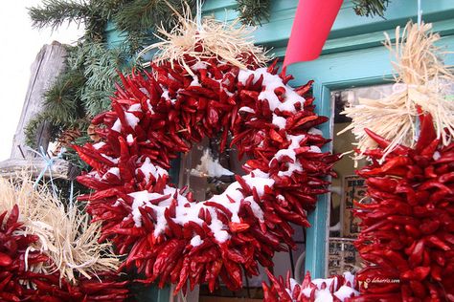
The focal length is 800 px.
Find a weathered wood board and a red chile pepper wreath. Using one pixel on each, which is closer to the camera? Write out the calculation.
Weathered wood board: pixel (35, 95), depth ~ 171.4 cm
Red chile pepper wreath: pixel (225, 215), depth ~ 123.8 cm
Depths: 123.8 < 171.4
Answer: red chile pepper wreath
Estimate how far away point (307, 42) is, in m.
1.141
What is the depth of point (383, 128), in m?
1.107
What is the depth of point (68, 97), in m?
1.630
